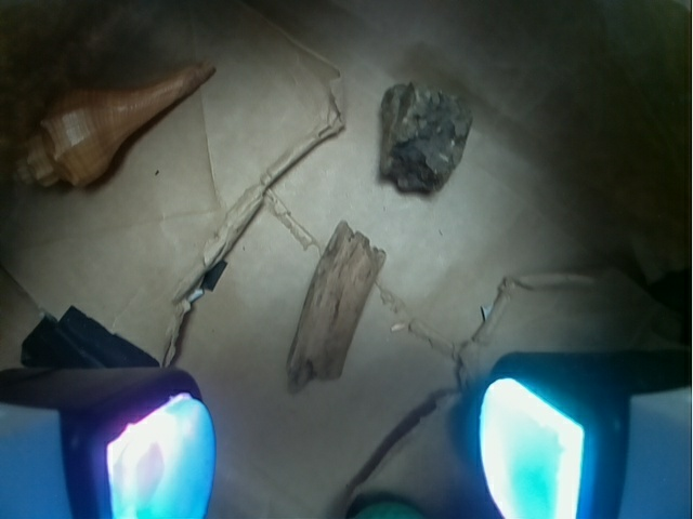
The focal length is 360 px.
How far away from the viewer does the spot at [314, 338] sit? A rough figure will do. Answer in a sentence.
It's about 5 inches away.
Between the shell near [103, 121] and the spot at [238, 455], how far is it? A rough figure will do. Answer in a sentence.
That's roughly 6 inches.
In terms of distance to the camera, which is greater: the spot at [667, 207] or the spot at [238, 455]? Answer in a sentence.
The spot at [238, 455] is further.
What is the true 3D distance from the rock near [425, 136] to the spot at [444, 337]? A rough figure will do. Answer in a sentence.
The distance is about 3 inches.
What's the camera depth reading for the rock near [425, 136]? A rough figure will do. Tell me briefly.
About 5 inches from the camera.
Tell me if the shell near [103, 121] is beyond 12 inches from the camera. Return a boolean.
false
